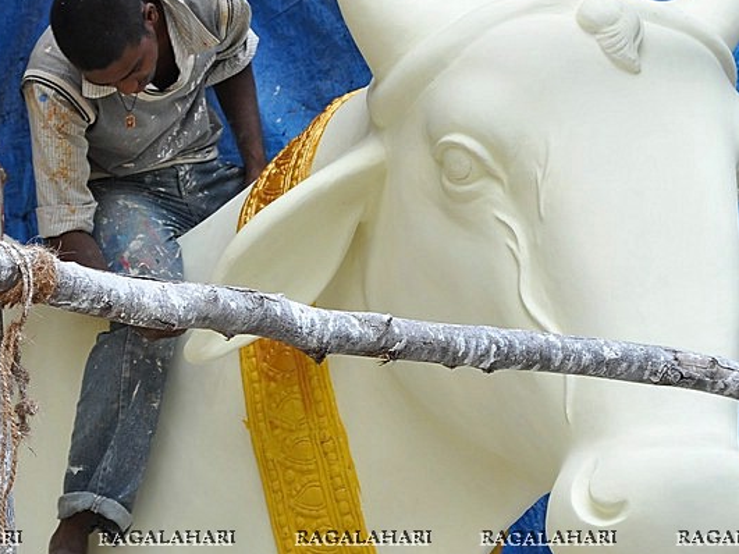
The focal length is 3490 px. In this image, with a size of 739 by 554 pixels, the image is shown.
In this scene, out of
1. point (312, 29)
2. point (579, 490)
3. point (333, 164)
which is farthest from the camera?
point (312, 29)

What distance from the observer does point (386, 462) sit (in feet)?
14.8

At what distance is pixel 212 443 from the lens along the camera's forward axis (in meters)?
4.69

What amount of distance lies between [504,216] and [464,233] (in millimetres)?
92

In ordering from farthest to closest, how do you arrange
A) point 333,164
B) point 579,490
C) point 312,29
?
point 312,29 > point 333,164 > point 579,490

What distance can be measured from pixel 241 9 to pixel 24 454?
0.90 m

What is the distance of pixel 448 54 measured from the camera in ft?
14.1

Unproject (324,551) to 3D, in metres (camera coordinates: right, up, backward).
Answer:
(-0.06, -0.35, -4.45)

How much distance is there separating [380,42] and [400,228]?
247 millimetres

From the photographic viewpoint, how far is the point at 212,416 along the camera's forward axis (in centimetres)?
471

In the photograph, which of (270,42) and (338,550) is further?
(270,42)

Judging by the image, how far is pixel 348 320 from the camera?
3497mm

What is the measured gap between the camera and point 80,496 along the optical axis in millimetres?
4559

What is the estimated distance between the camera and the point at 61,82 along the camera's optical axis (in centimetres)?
496

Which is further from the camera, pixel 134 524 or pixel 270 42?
pixel 270 42

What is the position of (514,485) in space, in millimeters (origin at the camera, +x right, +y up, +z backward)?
(184, -265, -4451)

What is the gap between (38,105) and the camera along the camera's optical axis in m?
4.99

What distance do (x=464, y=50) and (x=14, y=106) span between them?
10.7 ft

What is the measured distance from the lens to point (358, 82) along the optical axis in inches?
270

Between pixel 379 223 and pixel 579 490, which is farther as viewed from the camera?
pixel 379 223

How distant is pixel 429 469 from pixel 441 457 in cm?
2

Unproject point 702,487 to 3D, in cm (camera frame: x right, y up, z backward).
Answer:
(35, -22, -364)

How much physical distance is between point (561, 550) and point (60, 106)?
1418mm
